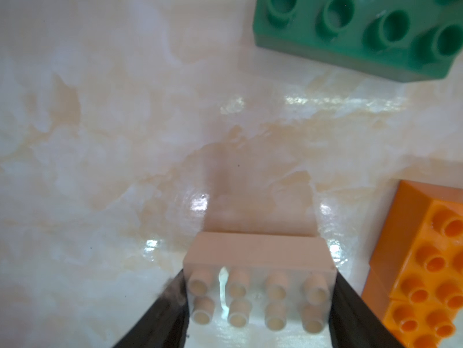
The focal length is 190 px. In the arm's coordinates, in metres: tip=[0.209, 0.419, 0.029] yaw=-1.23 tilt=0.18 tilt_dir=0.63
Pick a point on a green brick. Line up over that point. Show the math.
Green brick: pixel (400, 40)
Where the gripper would land: (255, 281)
Offset right in the image: about 0.044 m
Offset up in the image: about 0.095 m
Image right, in the arm's axes = (cos(yaw), sin(yaw)) = (cos(-1.23), sin(-1.23)) = (0.334, -0.942)
Image up, in the arm's axes = (-sin(yaw), cos(yaw)) = (0.942, 0.334)
Move = offset right * image right + offset up * image up = 0.044 * (0.334, -0.942) + 0.095 * (0.942, 0.334) = (0.104, -0.010) m
Target = tip + move = (0.209, 0.419) + (0.104, -0.010) = (0.313, 0.409) m
Distance to move = sqrt(0.104^2 + (-0.010)^2) = 0.104 m
Already lined up (within 0.02 m)? 0.104 >= 0.02, so no
